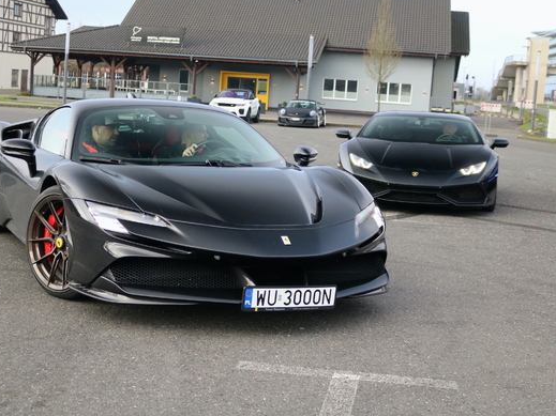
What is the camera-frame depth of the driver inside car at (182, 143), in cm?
552.7
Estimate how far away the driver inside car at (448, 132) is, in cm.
1076.6
